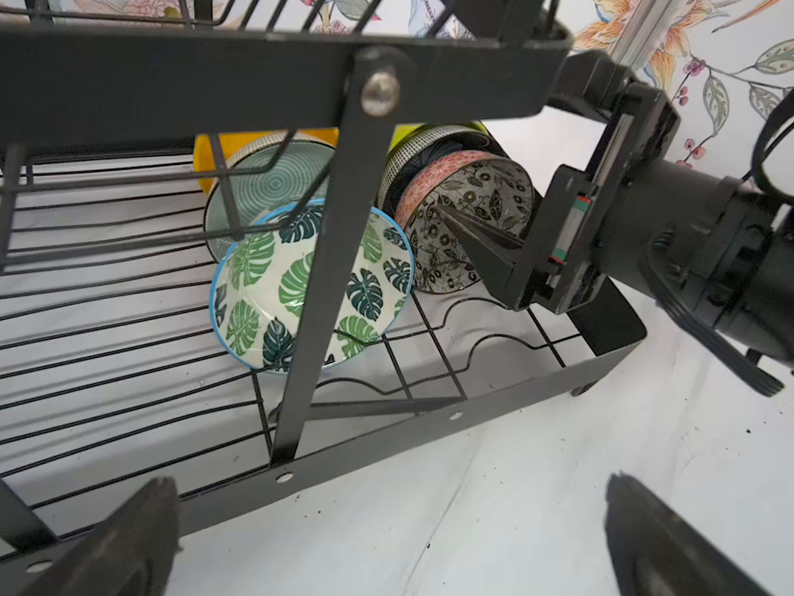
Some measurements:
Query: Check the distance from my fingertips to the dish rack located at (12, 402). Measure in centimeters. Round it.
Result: 27 centimeters.
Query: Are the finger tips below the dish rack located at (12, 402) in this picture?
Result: Yes.
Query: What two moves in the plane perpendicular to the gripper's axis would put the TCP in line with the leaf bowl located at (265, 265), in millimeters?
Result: Left: 80 millimeters and down: 48 millimeters.
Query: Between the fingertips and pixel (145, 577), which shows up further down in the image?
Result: Pixel (145, 577).
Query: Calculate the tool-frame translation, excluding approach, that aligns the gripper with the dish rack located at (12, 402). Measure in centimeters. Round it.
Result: Left: 21 centimeters and down: 10 centimeters.
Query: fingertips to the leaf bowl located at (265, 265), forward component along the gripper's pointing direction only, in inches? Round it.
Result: 8 inches.
